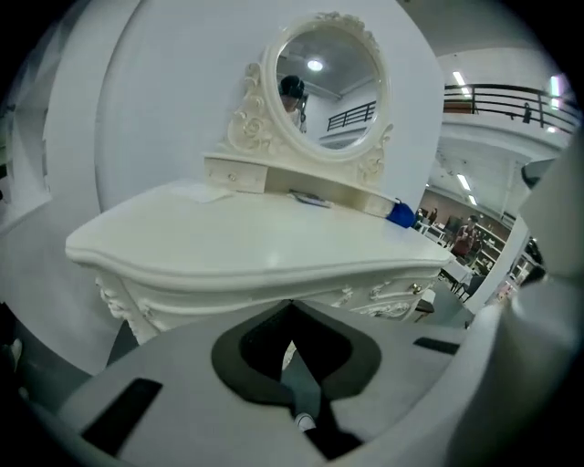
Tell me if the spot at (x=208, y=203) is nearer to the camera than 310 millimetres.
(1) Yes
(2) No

1

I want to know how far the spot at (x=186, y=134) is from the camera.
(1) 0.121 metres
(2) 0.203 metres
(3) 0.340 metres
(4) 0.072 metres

3

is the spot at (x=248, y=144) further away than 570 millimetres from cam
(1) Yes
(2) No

2

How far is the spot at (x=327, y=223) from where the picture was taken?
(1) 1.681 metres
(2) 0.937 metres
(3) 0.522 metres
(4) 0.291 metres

4

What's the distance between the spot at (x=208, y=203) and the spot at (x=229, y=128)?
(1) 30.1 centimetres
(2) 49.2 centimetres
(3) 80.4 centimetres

1

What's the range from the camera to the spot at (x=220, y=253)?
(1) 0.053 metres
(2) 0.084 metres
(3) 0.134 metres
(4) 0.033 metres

3

